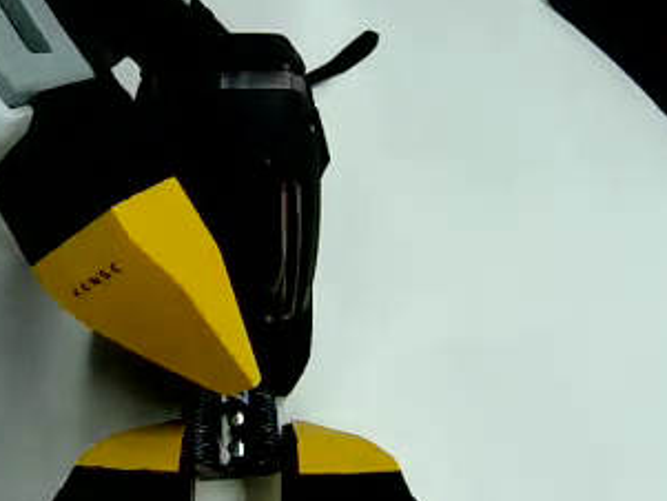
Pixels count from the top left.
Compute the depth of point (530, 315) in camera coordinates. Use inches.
Maybe 7.1 in.

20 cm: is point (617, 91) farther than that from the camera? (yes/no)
Yes.

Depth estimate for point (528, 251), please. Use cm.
Maybe 20.0 cm.

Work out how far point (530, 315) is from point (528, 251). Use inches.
roughly 1.3 in

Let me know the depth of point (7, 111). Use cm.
The camera is 5.9 cm from point (7, 111).

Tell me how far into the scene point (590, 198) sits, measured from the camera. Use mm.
About 230 mm from the camera.

